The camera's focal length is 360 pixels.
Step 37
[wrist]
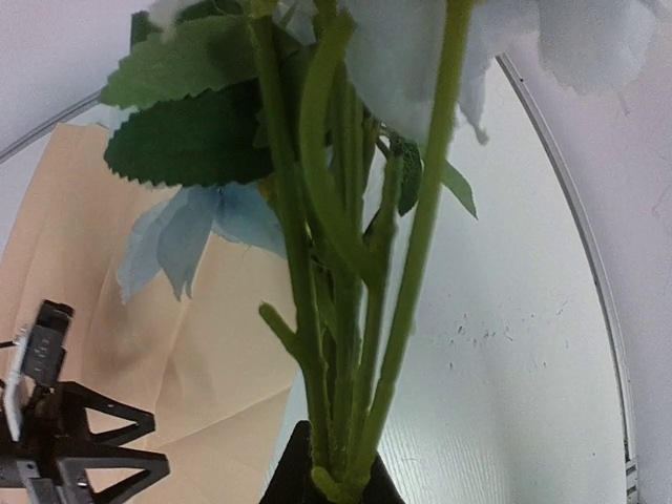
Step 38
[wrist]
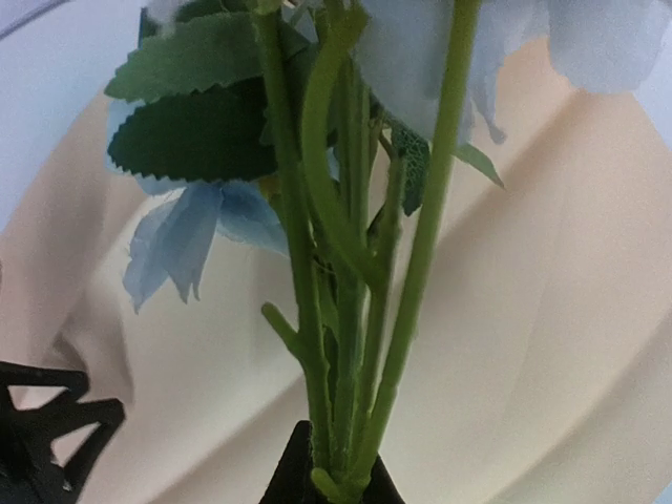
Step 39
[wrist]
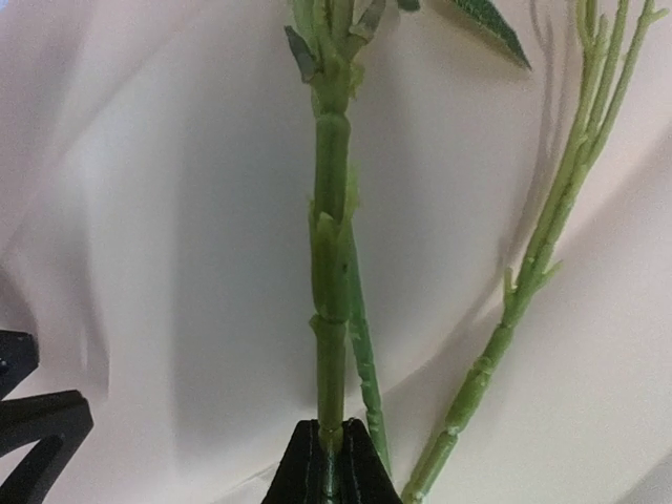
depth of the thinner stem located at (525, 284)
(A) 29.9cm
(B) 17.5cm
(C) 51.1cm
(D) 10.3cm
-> (D) 10.3cm
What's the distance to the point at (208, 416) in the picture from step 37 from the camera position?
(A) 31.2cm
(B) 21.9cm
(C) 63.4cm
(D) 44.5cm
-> (A) 31.2cm
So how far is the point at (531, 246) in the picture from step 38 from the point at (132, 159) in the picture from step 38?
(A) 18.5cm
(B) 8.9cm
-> (A) 18.5cm
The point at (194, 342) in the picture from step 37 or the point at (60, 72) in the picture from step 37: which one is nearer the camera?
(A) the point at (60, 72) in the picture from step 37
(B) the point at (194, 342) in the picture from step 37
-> (B) the point at (194, 342) in the picture from step 37
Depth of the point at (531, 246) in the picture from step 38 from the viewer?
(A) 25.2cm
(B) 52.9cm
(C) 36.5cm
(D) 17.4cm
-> (D) 17.4cm
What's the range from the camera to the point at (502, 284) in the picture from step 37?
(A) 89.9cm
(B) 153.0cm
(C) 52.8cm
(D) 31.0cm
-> (D) 31.0cm
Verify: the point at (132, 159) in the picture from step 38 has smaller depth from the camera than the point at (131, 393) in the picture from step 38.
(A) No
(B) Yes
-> (B) Yes
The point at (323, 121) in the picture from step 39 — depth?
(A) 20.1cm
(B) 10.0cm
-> (B) 10.0cm
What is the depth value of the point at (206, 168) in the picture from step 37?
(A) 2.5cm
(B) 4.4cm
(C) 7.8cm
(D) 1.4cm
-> (C) 7.8cm
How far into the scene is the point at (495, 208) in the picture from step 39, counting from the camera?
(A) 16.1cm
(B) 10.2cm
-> (B) 10.2cm
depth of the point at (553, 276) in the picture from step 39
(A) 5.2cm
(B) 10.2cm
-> (B) 10.2cm
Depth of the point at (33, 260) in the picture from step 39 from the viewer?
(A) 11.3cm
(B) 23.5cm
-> (A) 11.3cm
